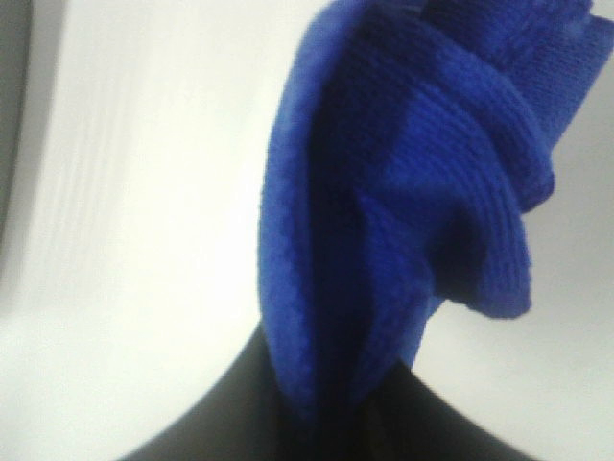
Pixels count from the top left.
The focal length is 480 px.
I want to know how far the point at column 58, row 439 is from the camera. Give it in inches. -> about 16.7in
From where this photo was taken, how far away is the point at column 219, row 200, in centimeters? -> about 33.2cm
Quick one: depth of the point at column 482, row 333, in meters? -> about 0.260m
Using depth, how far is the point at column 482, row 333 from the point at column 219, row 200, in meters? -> about 0.186m
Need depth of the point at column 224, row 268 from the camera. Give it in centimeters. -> about 33.4cm
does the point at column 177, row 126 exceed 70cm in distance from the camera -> no
